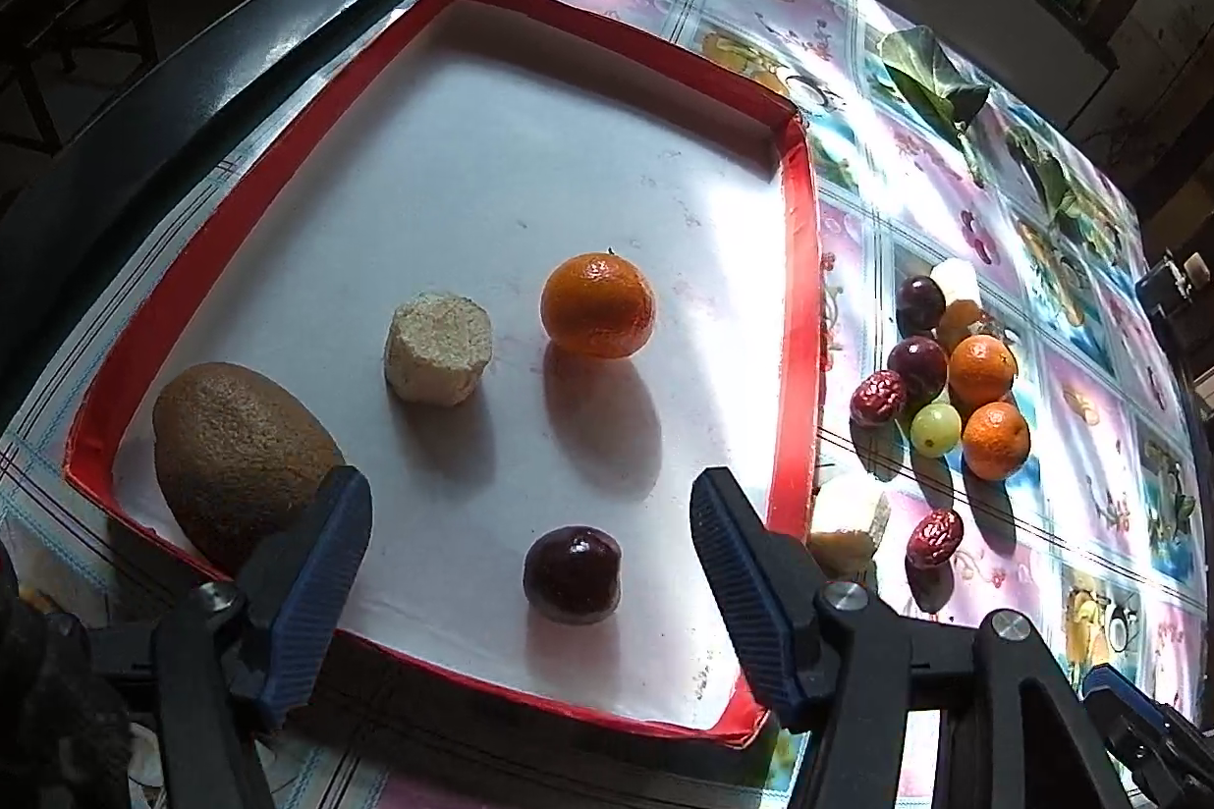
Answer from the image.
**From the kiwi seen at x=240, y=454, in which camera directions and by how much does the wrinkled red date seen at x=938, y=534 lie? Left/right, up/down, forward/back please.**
right by 22cm, down by 5cm and forward by 6cm

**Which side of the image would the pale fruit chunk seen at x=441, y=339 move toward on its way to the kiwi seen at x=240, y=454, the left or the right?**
left

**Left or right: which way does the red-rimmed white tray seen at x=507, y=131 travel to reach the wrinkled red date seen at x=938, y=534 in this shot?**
right

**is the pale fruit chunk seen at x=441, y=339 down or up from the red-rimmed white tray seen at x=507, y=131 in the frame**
down

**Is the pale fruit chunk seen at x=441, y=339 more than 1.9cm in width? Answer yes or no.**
yes

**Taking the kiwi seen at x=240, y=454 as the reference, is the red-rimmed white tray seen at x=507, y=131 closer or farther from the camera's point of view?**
farther

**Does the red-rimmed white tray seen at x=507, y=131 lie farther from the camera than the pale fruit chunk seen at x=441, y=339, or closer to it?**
farther

